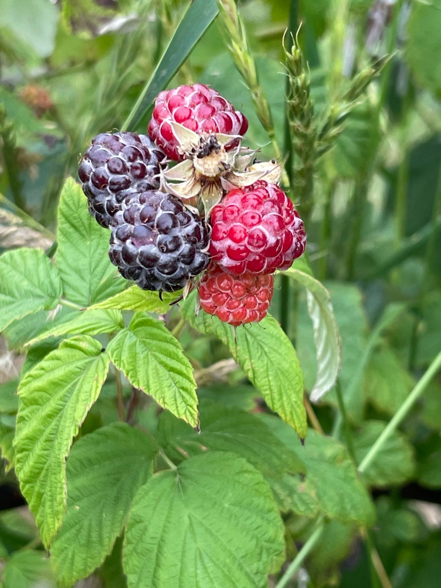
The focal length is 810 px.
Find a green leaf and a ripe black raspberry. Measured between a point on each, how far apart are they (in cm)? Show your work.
Green leaf: pixel (54, 423), depth ~ 10.7 cm
Ripe black raspberry: pixel (158, 242), depth ~ 10.1 cm
Offset across the image ~ 2.8 cm
Depth offset = 10.7 - 10.1 = 0.6 cm
Straight-line distance = sqrt(offset across the image**2 + depth offset**2) = sqrt(2.8**2 + 0.6**2) = 2.9 cm
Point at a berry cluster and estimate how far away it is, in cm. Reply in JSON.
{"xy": [181, 228], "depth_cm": 10.2}
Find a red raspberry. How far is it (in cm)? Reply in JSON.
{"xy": [193, 116], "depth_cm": 10.7}
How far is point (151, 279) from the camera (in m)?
0.103
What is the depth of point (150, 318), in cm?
11.2
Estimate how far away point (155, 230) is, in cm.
10.2
